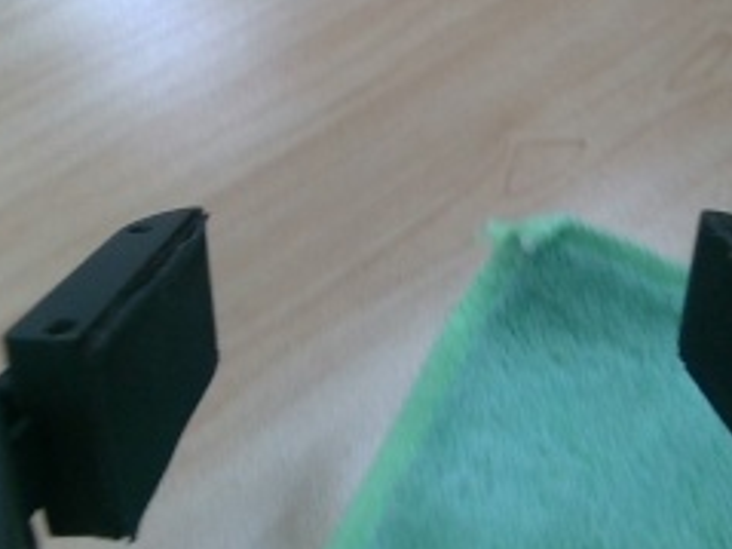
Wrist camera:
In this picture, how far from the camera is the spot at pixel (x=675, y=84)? 20.4 cm
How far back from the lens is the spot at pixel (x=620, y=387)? 15.6 cm
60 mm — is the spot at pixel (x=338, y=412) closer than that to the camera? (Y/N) N
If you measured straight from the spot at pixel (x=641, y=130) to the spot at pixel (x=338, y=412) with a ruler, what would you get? 12.4 cm
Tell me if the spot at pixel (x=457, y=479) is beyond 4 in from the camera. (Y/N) Y
